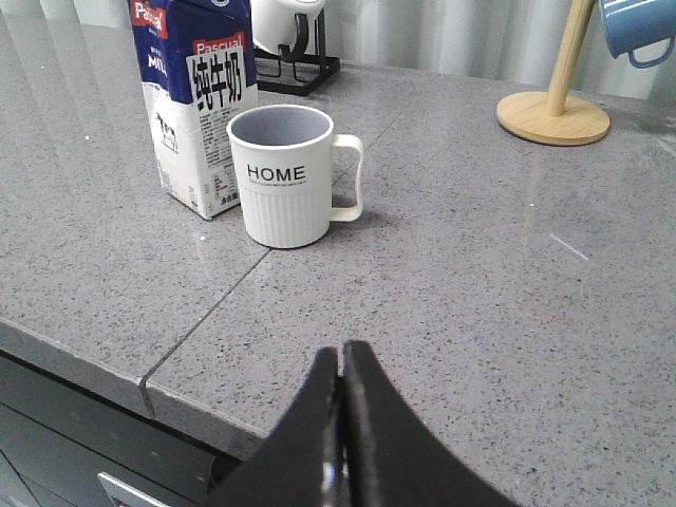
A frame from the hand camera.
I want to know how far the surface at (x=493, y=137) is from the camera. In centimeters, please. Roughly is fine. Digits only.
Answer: 60
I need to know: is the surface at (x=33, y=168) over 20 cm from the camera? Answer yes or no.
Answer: Yes
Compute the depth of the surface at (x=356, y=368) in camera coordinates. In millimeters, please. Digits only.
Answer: 100
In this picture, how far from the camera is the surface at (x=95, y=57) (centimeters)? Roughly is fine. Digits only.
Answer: 84
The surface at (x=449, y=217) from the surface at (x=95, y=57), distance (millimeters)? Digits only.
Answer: 666
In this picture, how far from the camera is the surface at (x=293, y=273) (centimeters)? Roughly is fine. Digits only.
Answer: 41
